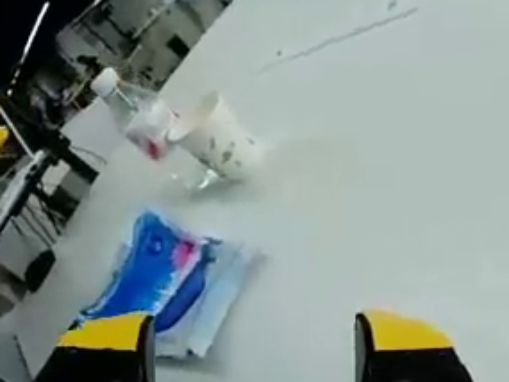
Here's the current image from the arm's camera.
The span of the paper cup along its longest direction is 0.088 m.
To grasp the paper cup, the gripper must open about 0.052 m.
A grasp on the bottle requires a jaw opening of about 0.053 m.
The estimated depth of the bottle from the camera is 0.395 m.
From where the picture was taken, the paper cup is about 0.362 m away.
